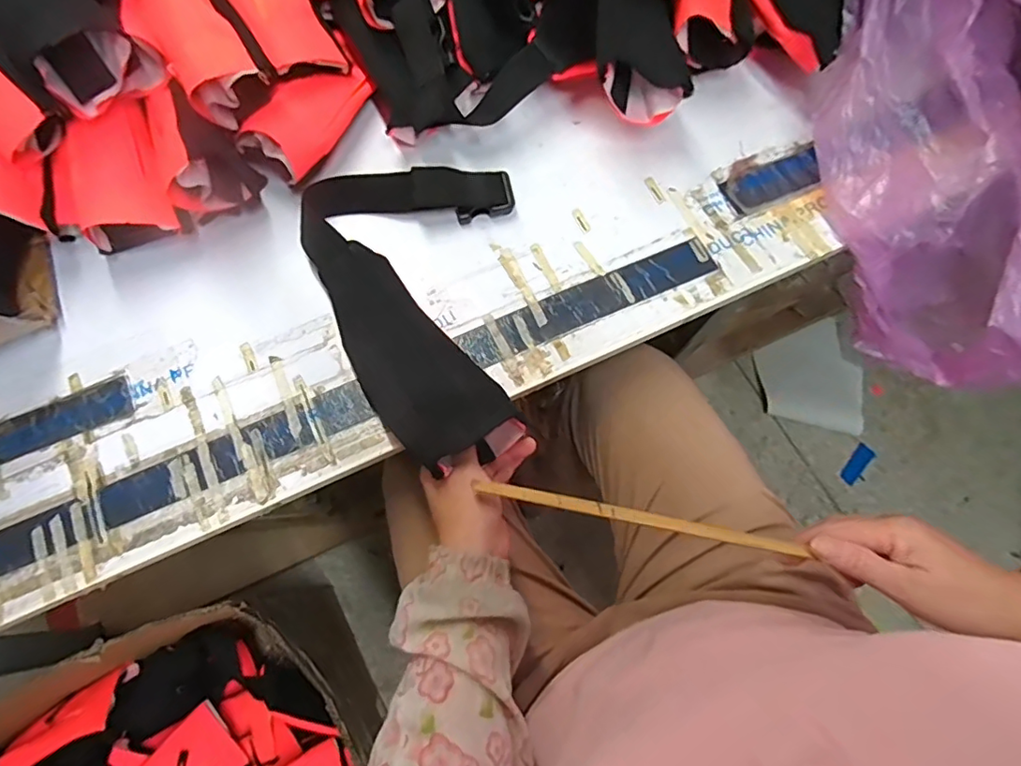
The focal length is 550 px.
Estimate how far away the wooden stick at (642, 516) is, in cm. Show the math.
Edges: (474, 484), (810, 552)
Physical size ≈ 25.0 cm
Apparent size = √((810 - 474)² + (552 - 484)²) = 343 px
Depth = focal length · physical size / apparent size = 550 · 25.0 / 343 = 40.1 cm
